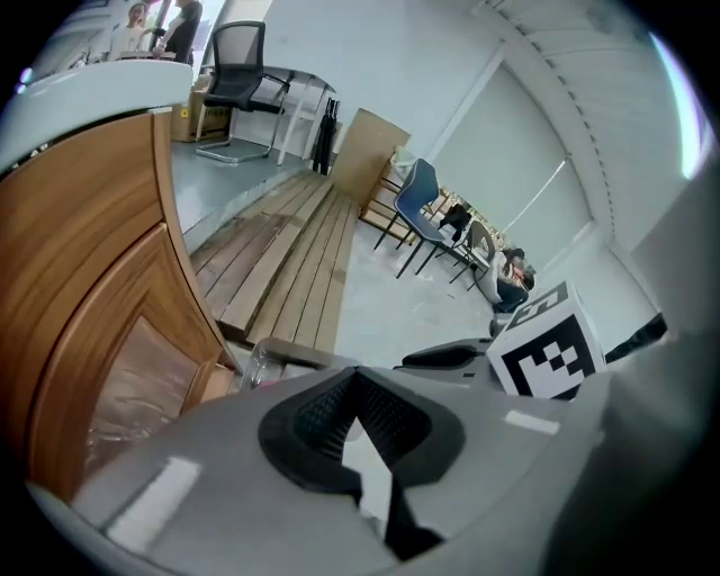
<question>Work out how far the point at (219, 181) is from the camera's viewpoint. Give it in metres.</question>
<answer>Depth: 0.720 metres.</answer>
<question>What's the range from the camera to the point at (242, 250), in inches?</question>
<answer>Close to 25.5 inches.</answer>
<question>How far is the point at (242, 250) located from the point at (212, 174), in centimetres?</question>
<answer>They're about 63.0 centimetres apart.</answer>
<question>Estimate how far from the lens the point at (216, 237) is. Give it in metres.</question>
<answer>0.621 metres or so.</answer>
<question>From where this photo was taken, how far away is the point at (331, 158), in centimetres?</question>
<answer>About 161.7 centimetres.</answer>
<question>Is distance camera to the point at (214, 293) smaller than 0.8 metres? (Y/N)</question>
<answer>Y</answer>
